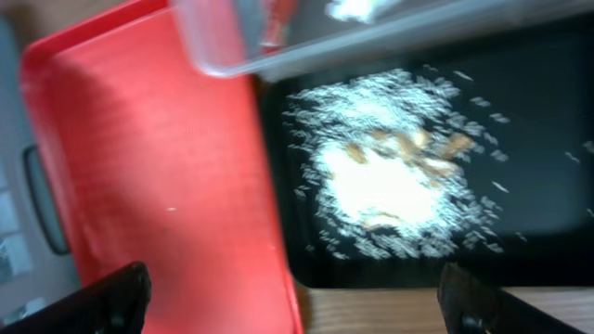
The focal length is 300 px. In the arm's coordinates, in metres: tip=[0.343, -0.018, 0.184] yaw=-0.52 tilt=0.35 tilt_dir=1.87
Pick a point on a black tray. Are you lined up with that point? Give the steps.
Black tray: at (529, 65)
Spot straight below the gripper: (348, 166)
Gap right in the picture: about 0.131 m
Gap up in the picture: about 0.085 m
Picture right, in the arm's axes = (cos(yaw), sin(yaw)) = (cos(-0.52), sin(-0.52)) = (0.868, -0.497)
Picture up, in the arm's axes = (-sin(yaw), cos(yaw)) = (0.497, 0.868)
Move = gap right * picture right + gap up * picture up = 0.131 * (0.868, -0.497) + 0.085 * (0.497, 0.868) = (0.156, 0.009) m
New position = tip + move = (0.343, -0.018) + (0.156, 0.009) = (0.499, -0.009) m
Length of the move = sqrt(0.156^2 + 0.009^2) = 0.156 m
Lined up (within 0.02 m)? 0.156 >= 0.02, so no
